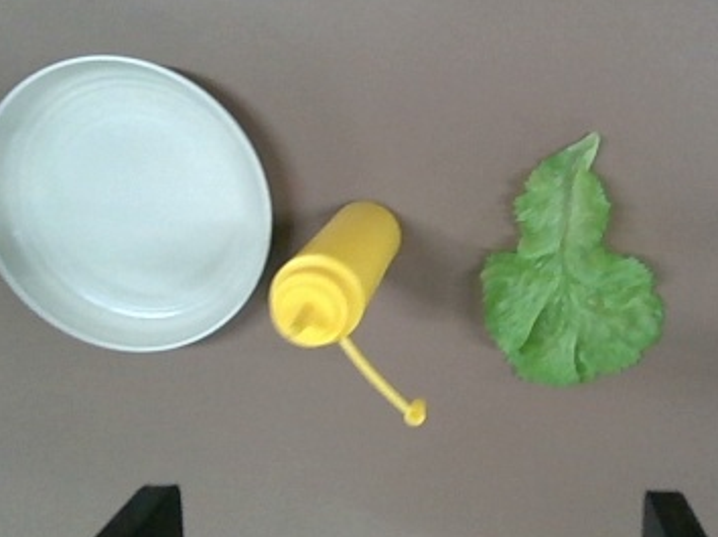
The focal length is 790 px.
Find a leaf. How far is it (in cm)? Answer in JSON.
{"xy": [572, 307], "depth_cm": 51.3}
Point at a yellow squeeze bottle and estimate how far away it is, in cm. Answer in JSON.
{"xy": [319, 292], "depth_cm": 37.9}
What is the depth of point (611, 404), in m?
0.550
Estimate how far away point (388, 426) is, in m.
0.566
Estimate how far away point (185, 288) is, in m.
0.540
